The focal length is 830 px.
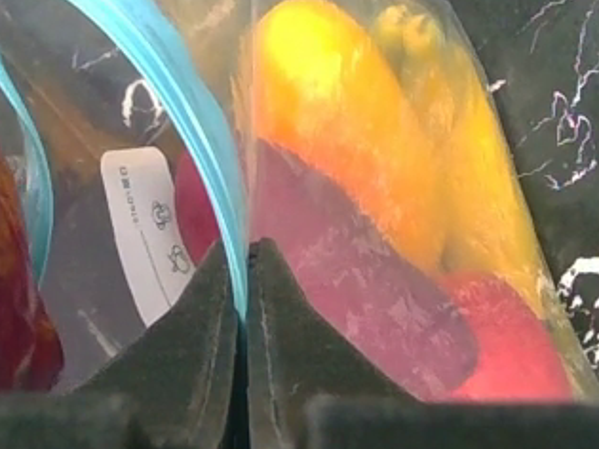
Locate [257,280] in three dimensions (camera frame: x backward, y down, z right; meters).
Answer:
(-0.122, 0.008, -0.006)

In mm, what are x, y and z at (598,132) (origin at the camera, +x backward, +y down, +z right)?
(-332, -37, 118)

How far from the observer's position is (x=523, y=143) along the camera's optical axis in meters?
0.344

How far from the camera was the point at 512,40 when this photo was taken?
0.341m

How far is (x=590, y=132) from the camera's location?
1.092 ft

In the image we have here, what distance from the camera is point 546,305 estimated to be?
33.4 cm

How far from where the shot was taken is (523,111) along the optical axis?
342mm

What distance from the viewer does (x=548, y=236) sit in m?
0.344

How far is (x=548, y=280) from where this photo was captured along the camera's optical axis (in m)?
0.342

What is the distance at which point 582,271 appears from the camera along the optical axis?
13.38 inches

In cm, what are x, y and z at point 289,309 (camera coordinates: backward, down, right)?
(-11.0, 1.1, -0.1)

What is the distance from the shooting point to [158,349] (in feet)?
0.310

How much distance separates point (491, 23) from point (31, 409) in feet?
1.097
